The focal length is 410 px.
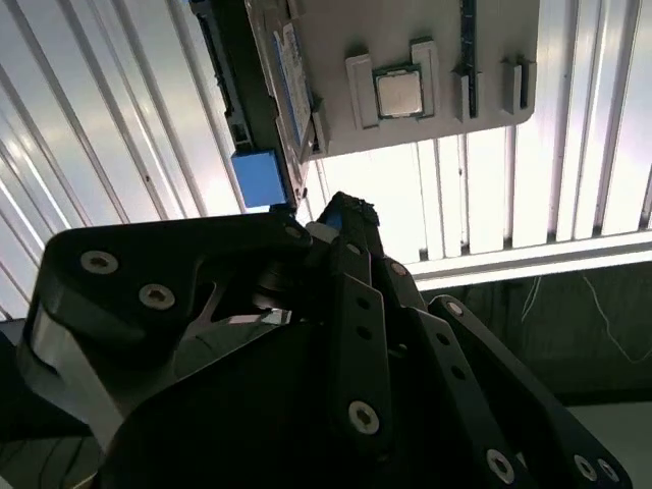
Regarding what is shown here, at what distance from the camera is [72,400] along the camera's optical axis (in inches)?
2.91

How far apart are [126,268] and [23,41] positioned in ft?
1.14

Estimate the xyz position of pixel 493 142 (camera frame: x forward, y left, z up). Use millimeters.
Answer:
(336, -142, 84)

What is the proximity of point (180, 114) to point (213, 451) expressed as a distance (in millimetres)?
329

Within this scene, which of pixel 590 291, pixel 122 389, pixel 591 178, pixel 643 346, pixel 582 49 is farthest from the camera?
pixel 643 346

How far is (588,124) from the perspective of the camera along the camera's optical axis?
32.5 centimetres

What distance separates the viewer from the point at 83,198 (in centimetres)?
38.3

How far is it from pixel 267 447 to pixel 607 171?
15.44 inches

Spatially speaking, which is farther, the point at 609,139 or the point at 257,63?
the point at 609,139

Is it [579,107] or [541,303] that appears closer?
[579,107]

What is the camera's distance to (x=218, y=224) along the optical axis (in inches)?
3.89

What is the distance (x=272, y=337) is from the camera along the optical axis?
82 mm

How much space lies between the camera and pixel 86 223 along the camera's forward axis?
399 mm

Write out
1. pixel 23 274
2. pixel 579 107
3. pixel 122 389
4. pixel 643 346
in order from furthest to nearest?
pixel 643 346
pixel 23 274
pixel 579 107
pixel 122 389

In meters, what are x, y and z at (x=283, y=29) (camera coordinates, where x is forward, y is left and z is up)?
(0.226, 0.023, 0.120)

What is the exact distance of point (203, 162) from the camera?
1.176 feet

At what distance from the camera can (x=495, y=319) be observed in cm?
148.5

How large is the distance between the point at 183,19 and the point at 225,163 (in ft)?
0.38

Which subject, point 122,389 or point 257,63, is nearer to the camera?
point 122,389

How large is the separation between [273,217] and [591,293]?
64.48 inches

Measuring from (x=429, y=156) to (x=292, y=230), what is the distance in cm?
26.3

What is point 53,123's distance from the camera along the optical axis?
1.133ft

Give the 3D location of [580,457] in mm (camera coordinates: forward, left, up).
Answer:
(78, -50, -42)
